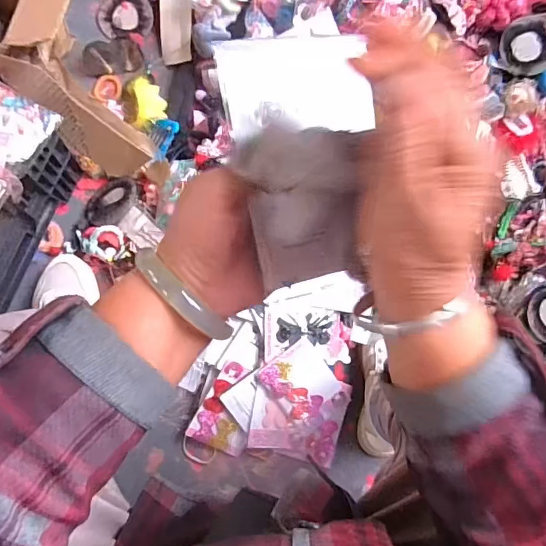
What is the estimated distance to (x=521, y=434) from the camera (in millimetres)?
231

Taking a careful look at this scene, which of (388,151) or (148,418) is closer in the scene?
(388,151)

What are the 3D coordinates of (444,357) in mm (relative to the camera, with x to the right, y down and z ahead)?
(87, 44, 230)

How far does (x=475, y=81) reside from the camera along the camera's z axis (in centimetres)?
76.8

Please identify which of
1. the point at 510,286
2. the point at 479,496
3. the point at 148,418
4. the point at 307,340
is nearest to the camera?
the point at 479,496

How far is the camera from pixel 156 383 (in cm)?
27.1

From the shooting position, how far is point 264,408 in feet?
2.421

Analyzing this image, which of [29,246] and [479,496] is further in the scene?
[29,246]

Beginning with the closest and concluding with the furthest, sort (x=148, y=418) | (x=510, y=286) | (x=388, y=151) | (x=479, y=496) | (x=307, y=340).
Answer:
(x=388, y=151)
(x=479, y=496)
(x=148, y=418)
(x=307, y=340)
(x=510, y=286)

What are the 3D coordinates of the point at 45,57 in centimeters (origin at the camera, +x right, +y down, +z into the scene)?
(-29.3, -27.6, 65.2)

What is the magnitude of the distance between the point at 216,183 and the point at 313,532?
0.204 meters

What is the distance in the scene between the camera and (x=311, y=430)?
75.0 centimetres

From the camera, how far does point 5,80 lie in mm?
652

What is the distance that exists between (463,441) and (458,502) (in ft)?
0.155

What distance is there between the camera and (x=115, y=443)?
0.869ft

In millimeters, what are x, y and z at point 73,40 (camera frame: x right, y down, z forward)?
(-337, -393, 859)

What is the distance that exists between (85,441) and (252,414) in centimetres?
50.9

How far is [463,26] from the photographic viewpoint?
781 millimetres

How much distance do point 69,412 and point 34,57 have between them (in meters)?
0.579

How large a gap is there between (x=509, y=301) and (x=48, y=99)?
786 mm

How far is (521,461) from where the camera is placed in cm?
23.1

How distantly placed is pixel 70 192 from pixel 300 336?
447mm

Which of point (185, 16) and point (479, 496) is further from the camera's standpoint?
point (185, 16)
